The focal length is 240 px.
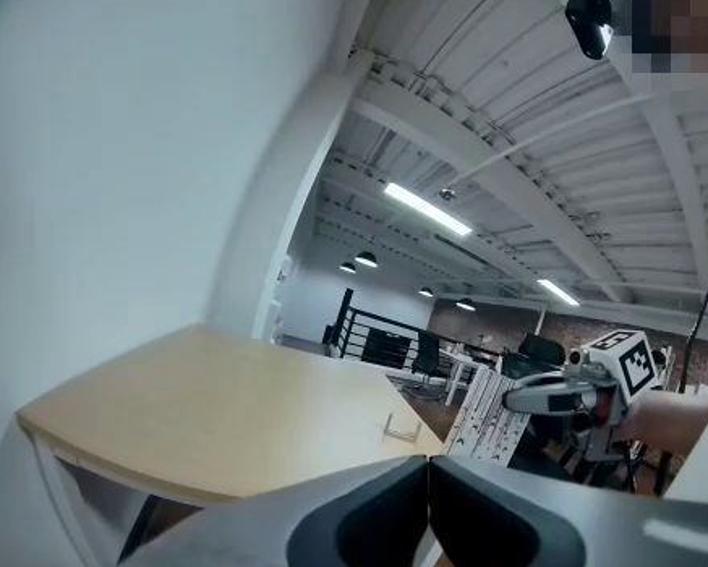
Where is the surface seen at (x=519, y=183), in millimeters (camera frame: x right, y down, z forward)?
(1688, -1156, 2208)

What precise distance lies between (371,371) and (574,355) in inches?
44.48

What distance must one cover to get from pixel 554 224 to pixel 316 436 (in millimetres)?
3259

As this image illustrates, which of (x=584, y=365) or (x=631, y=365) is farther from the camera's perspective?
(x=584, y=365)

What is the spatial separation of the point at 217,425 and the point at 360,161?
12.316 feet

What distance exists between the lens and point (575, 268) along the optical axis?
3228 millimetres

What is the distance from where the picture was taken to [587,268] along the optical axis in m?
2.544

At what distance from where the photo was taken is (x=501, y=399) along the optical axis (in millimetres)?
225

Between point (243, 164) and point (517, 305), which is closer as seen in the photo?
point (243, 164)

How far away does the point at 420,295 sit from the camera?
5.021 metres

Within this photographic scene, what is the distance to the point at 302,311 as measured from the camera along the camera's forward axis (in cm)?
508.2

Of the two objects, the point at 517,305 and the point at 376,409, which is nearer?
the point at 376,409

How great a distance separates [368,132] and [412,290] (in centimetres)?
314.3

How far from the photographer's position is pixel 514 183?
2.195 meters

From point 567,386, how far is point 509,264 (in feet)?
15.855

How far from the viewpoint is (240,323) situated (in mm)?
1538

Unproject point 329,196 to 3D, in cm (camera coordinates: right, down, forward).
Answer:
(-52.9, -177.8, 513.5)

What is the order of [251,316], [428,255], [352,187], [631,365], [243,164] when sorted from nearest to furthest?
[631,365] → [243,164] → [251,316] → [352,187] → [428,255]

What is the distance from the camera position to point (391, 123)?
2.035 metres

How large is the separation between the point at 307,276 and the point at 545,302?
16.071 ft

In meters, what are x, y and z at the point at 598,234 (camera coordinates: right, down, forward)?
(3.184, -0.849, 2.293)

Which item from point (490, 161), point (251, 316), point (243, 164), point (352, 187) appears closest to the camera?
point (243, 164)

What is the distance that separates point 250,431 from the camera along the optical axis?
0.483m
